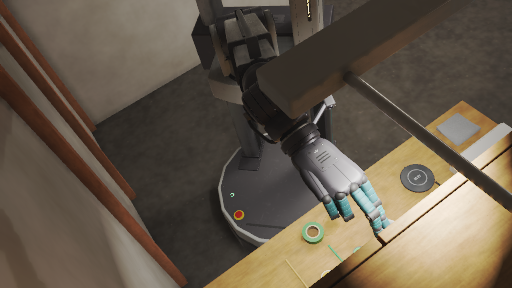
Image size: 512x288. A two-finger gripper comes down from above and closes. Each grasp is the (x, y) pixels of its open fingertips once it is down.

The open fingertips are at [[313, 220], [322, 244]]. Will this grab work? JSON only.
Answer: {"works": true}

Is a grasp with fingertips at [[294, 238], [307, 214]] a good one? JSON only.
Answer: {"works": false, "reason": "slips"}

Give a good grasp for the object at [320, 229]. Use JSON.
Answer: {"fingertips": [[298, 235], [328, 232]]}

